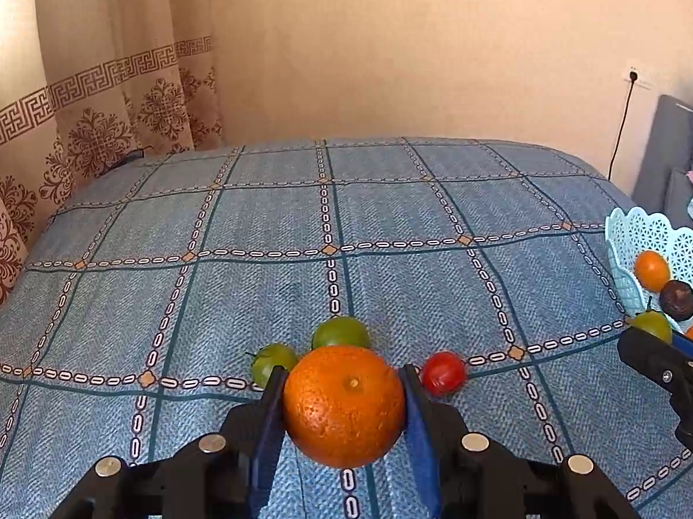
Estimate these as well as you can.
The light blue lattice basket appears at a camera distance of 27.0 centimeters.
For the orange at (342, 397) versus the blue checked bedspread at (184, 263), the deeper object is the blue checked bedspread.
Along the camera's viewing axis, the red tomato is 19.6 centimeters out.
The orange at (342, 397) measures 3.5 centimeters across.
